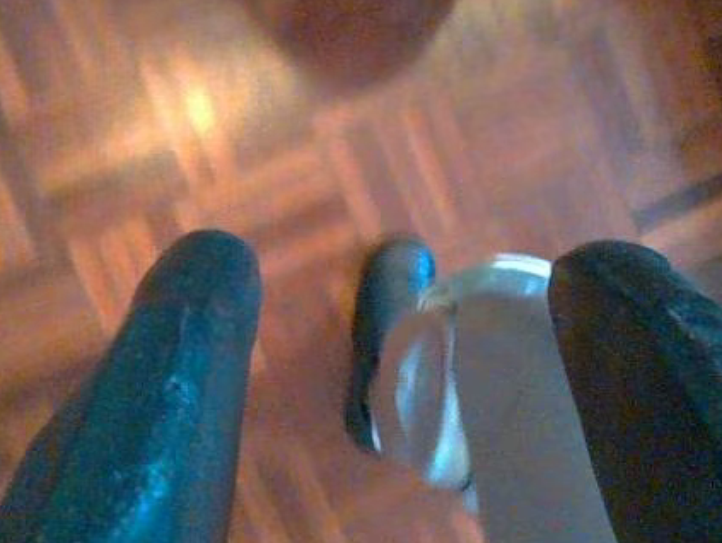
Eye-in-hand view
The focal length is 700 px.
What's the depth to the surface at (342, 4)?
About 24.0 inches
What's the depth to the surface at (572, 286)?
About 3.8 inches
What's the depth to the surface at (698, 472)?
About 2.6 inches
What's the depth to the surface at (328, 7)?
About 24.0 inches
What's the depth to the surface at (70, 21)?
About 23.6 inches
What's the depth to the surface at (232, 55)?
About 24.0 inches
